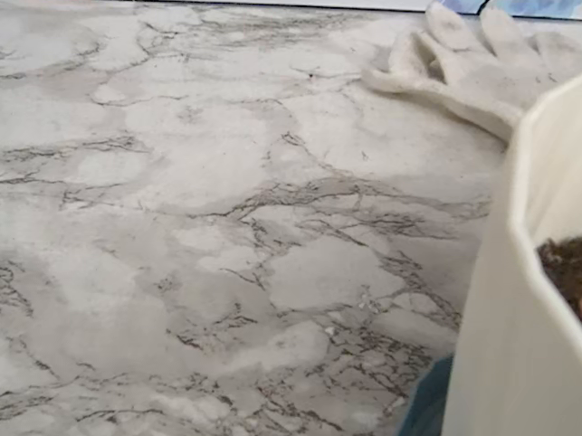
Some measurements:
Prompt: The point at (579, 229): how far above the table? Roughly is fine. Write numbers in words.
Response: eight centimetres

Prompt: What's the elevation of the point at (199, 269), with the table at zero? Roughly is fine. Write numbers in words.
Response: zero centimetres

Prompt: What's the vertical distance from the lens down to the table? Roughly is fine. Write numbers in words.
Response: twenty centimetres

